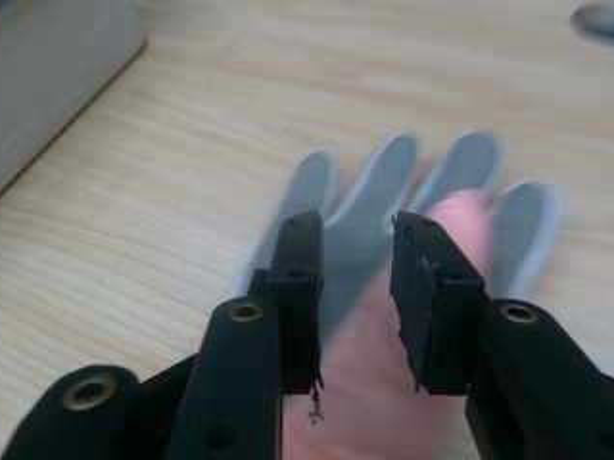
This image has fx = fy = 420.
In the real scene, pixel (x=233, y=338) and pixel (x=455, y=110) are separated by 219 millimetres, point to point.
A straight line from pixel (x=192, y=305) to pixel (x=269, y=167) would be 86 millimetres long.
Pixel (x=156, y=104) sits 271 millimetres from the camera.
